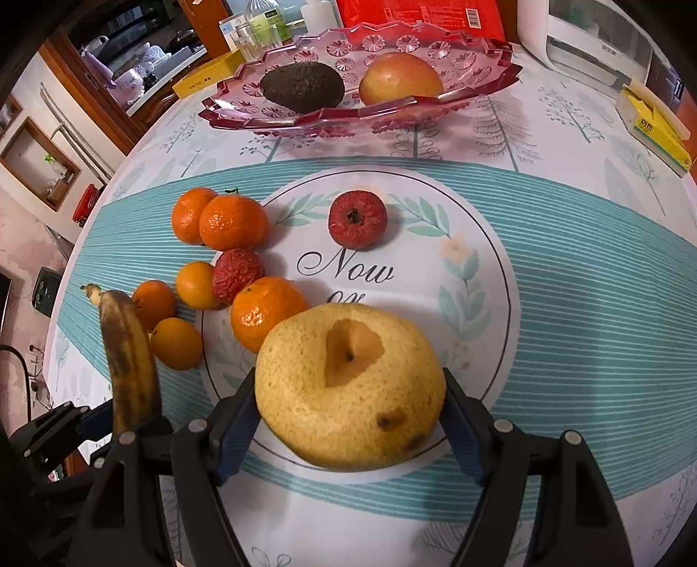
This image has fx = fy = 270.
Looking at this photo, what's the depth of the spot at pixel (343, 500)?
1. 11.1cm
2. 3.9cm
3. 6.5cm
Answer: 1. 11.1cm
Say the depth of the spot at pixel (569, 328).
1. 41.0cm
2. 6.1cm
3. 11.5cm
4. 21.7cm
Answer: 3. 11.5cm
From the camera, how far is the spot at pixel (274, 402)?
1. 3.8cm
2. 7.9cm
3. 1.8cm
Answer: 2. 7.9cm
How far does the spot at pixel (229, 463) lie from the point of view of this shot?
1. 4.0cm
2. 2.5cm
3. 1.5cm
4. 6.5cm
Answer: 4. 6.5cm
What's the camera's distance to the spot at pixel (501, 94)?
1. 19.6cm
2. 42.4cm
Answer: 1. 19.6cm
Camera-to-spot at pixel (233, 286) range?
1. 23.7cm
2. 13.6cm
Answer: 2. 13.6cm
